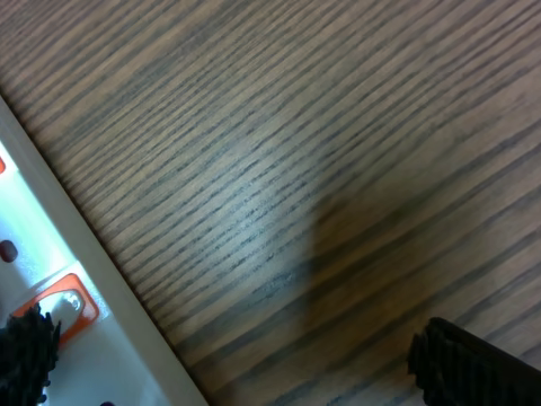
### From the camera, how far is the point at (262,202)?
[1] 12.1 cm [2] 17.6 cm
[1]

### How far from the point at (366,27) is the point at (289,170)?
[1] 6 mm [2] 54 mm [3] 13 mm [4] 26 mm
[2]

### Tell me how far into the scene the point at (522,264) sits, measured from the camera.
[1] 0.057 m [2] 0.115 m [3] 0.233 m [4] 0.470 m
[2]

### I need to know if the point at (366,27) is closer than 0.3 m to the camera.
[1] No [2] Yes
[2]

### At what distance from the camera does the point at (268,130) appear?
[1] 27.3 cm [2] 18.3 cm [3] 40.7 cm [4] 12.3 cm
[4]

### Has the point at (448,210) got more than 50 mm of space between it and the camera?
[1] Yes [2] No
[1]

